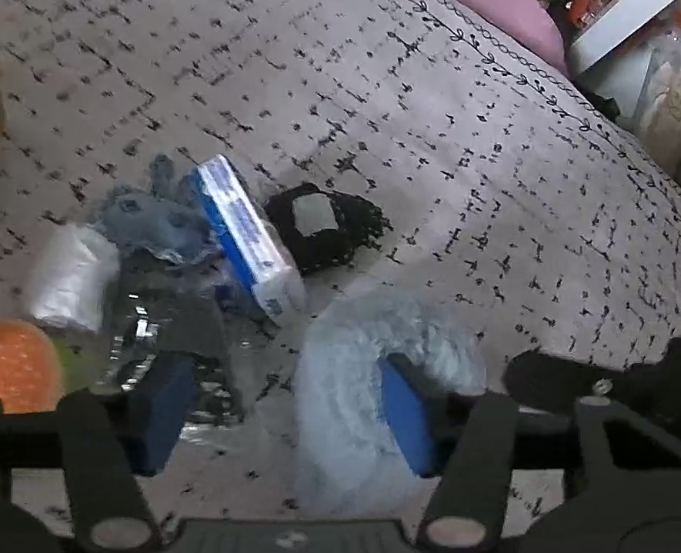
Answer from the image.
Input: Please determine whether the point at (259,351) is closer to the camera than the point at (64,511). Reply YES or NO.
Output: NO.
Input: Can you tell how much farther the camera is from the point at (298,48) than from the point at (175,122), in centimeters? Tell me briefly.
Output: Estimated 6.6 centimeters.
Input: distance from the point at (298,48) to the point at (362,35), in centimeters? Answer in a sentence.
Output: I get 6.0 centimeters.
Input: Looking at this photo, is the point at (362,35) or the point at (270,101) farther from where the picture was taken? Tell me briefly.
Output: Farther: the point at (362,35)
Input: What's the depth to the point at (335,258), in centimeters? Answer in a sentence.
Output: That's 29.8 centimeters.
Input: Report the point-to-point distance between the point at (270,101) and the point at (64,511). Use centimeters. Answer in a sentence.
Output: I get 26.9 centimeters.
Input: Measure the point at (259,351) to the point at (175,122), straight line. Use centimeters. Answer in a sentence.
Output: The distance is about 15.0 centimeters.
